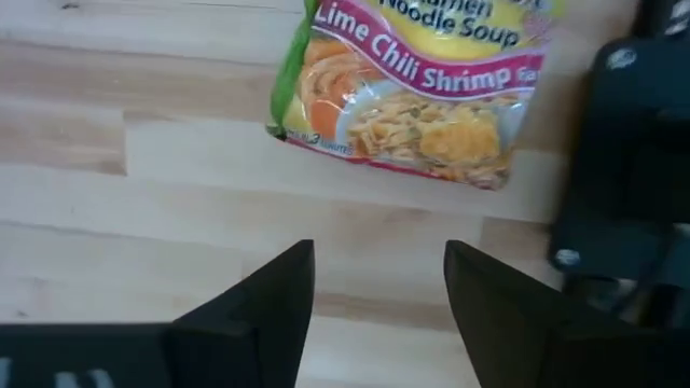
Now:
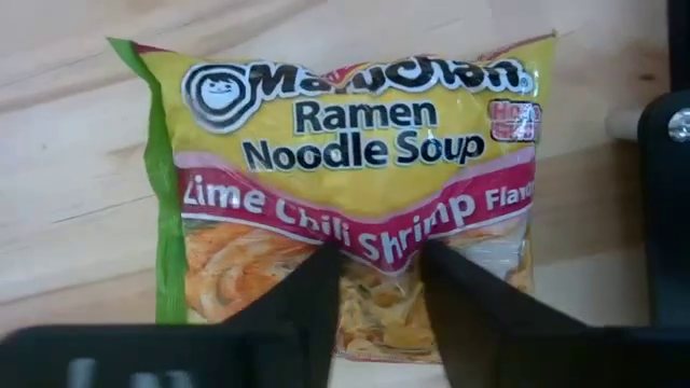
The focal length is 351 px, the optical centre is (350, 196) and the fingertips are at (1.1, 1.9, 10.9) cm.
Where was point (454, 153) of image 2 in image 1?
[495, 38]
